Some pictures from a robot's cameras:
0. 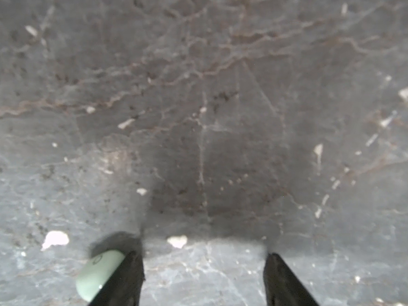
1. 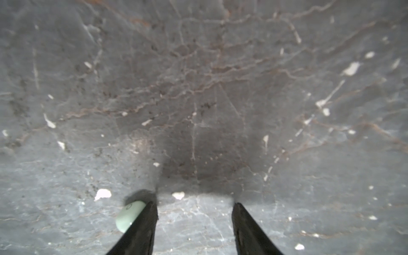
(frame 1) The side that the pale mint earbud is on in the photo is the left.
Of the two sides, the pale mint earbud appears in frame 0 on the left.
